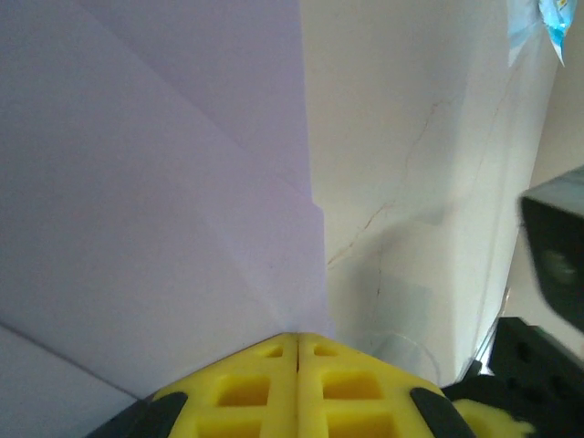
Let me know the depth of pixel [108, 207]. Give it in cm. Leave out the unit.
5.2

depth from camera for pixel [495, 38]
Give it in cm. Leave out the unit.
19.0

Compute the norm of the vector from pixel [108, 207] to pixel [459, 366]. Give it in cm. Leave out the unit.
38.0

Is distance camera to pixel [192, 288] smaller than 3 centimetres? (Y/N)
N

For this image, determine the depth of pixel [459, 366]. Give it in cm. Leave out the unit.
34.7

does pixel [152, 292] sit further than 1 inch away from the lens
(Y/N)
Y

